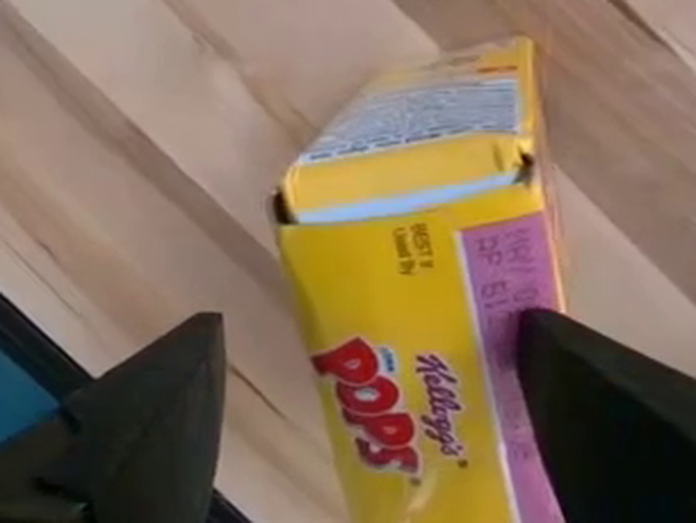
the spot at pixel column 548, row 400 camera distance	9.7cm
the spot at pixel column 688, row 172 depth value	21.7cm
the spot at pixel column 626, row 149 observed depth	21.7cm
the spot at pixel column 17, row 158 z-depth	25.9cm
3D distance between the spot at pixel column 548, row 400 and the spot at pixel column 17, row 158	22.4cm
